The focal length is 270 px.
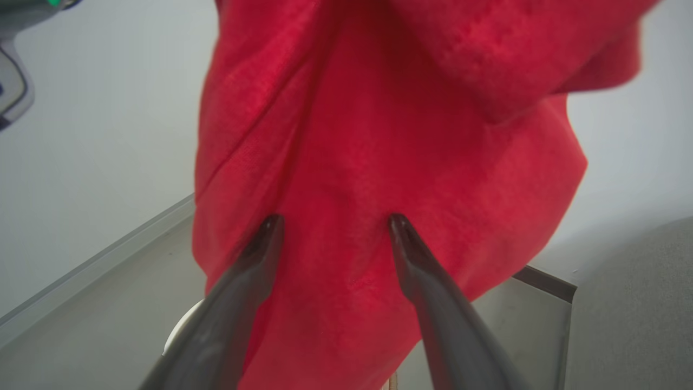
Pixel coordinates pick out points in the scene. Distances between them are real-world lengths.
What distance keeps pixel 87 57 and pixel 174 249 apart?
1.493ft

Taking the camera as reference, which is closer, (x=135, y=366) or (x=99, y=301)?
(x=135, y=366)

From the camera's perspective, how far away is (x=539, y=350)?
1.549ft

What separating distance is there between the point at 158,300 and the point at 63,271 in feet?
0.660

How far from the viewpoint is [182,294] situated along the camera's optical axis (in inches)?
23.61

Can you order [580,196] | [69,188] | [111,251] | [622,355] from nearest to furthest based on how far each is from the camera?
[622,355]
[580,196]
[69,188]
[111,251]

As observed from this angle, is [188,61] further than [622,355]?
Yes

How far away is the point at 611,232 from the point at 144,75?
2.984 feet

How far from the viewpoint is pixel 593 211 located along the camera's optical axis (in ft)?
1.344

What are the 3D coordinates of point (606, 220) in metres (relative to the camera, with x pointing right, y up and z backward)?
(0.414, -0.004, -0.404)

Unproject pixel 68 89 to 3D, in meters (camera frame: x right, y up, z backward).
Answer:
(-0.499, 0.231, -0.442)

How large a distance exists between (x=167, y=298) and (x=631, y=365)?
795mm

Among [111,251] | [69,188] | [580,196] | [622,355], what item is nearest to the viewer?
[622,355]

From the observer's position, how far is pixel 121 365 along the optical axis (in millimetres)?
482

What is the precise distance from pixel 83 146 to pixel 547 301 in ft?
3.252

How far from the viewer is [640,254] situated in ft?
1.268

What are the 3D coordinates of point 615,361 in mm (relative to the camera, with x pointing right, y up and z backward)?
(330, -176, -305)

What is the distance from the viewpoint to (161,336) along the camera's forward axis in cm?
52.5

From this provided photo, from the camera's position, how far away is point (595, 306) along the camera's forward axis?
42.1 cm

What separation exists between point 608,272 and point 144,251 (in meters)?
1.007

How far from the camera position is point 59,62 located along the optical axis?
41.8cm

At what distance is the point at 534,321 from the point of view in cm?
51.2

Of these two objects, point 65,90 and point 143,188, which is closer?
point 65,90
